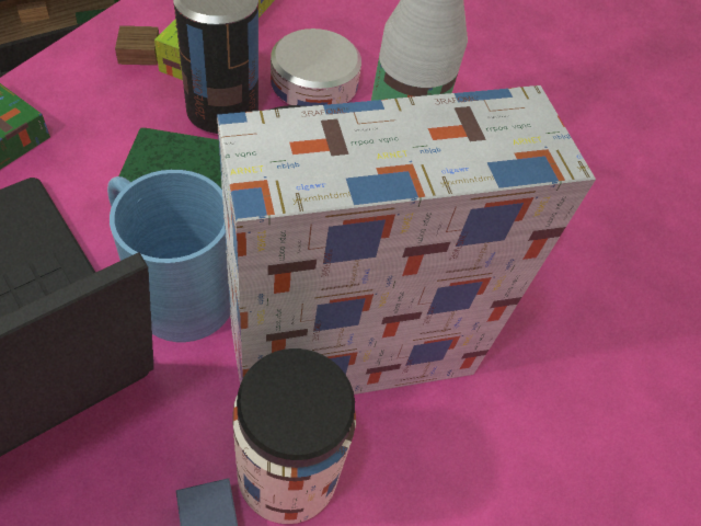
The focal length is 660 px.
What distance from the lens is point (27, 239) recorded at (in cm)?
48.5

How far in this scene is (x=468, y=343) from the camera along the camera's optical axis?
0.429 metres

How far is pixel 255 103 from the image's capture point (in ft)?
1.907

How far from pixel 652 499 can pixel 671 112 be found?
0.398 meters

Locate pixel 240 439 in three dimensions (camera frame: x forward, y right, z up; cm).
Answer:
(32.7, -5.5, -8.9)

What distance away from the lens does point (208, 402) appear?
442 millimetres

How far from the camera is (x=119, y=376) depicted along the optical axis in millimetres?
405

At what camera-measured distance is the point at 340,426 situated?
1.043 feet

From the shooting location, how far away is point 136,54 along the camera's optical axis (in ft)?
2.023

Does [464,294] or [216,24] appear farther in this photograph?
[216,24]

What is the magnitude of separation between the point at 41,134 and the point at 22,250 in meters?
0.125

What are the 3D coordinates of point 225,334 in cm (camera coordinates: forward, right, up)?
(47.2, -9.1, -5.2)

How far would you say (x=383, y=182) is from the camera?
0.956 ft

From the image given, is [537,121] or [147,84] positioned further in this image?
[147,84]

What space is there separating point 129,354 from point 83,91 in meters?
0.330

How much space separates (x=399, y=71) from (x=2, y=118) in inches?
12.95

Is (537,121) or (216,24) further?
(216,24)

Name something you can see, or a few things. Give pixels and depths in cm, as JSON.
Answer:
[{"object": "jar", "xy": [291, 433], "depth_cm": 31.3}, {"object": "box", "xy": [392, 227], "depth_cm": 30.1}, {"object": "can", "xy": [218, 58], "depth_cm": 51.3}]
